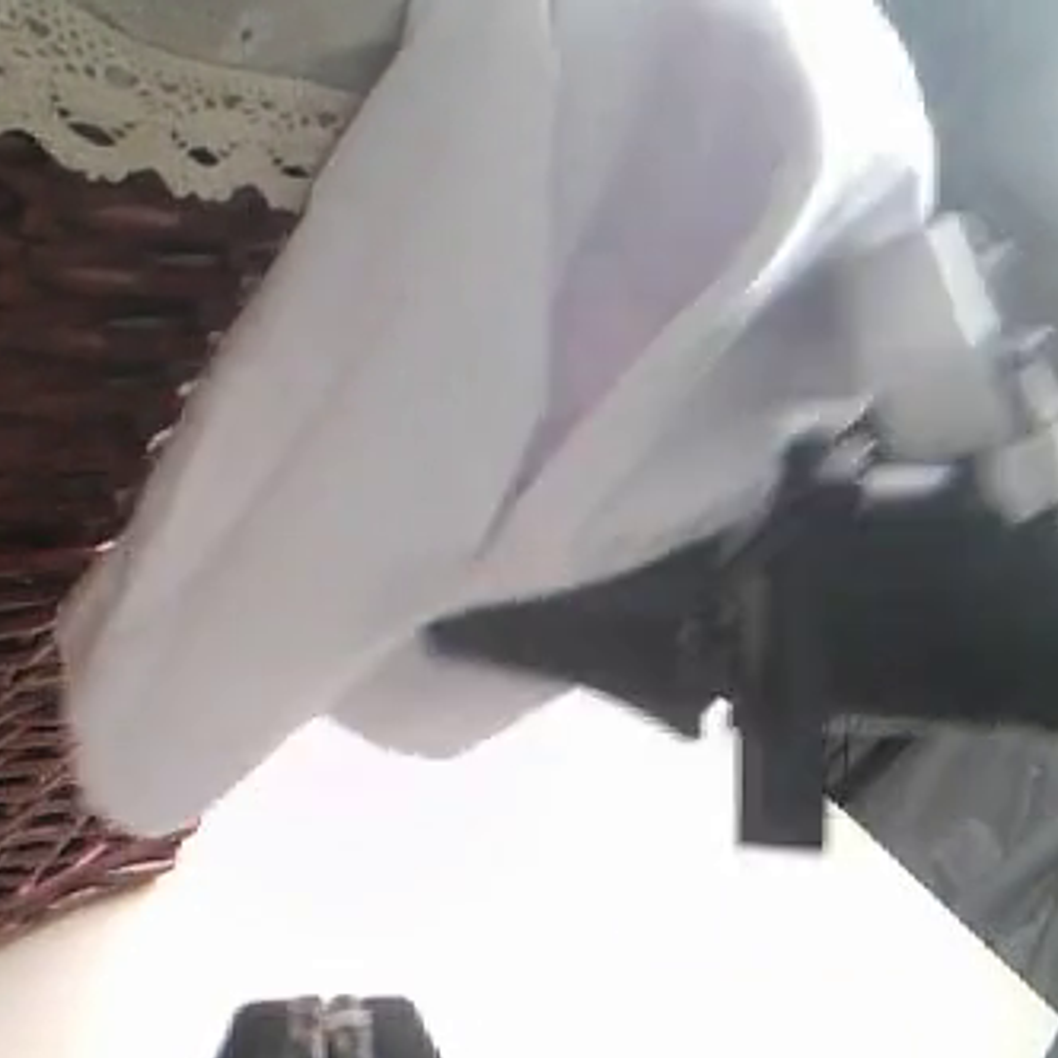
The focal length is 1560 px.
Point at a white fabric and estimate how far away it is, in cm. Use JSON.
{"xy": [543, 333], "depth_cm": 27.4}
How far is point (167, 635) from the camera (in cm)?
31.4
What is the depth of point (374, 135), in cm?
27.1
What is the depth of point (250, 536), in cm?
30.1
